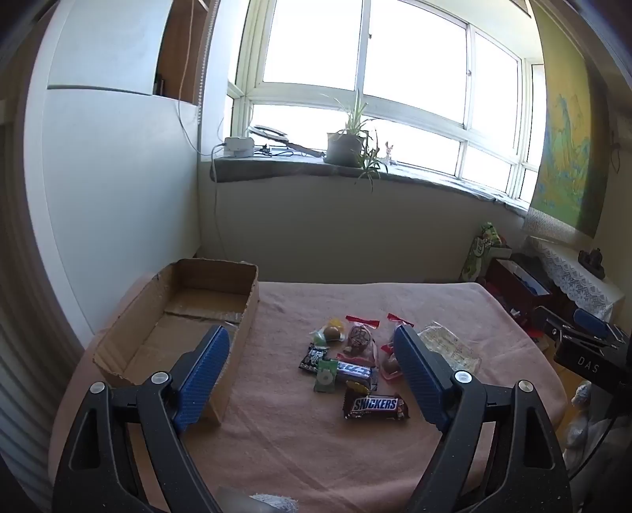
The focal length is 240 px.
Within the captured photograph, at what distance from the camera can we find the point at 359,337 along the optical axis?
32.7 centimetres

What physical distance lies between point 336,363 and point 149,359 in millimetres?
255

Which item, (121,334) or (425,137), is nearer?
(121,334)

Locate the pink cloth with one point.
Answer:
(300, 446)

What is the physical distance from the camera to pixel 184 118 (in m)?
0.547

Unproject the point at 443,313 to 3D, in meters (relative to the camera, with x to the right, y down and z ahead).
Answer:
(0.261, 0.101, 0.423)

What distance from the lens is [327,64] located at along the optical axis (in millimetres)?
1170

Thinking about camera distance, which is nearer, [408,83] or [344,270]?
[344,270]

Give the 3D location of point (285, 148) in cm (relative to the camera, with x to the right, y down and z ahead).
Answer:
(-13.0, -58.0, 113.8)

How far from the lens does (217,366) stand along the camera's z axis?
94mm

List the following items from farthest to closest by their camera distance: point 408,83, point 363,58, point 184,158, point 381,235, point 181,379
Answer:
point 408,83, point 363,58, point 381,235, point 184,158, point 181,379

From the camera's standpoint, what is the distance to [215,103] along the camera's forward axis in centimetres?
73.8

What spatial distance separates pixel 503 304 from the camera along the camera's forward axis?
0.765 meters

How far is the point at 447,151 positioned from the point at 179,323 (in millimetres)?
1936

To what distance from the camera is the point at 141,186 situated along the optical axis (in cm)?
41.4

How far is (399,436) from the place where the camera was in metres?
0.213

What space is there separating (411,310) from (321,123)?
1350 millimetres

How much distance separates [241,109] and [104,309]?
137.1cm
